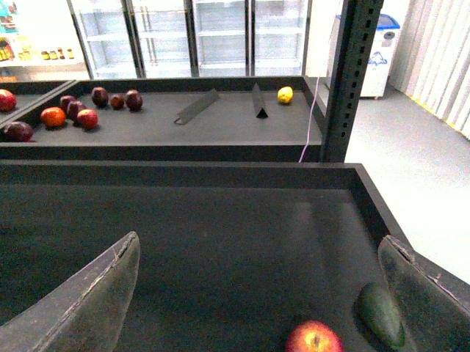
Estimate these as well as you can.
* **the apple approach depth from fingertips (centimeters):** 17
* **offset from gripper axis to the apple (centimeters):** right 10, then down 33
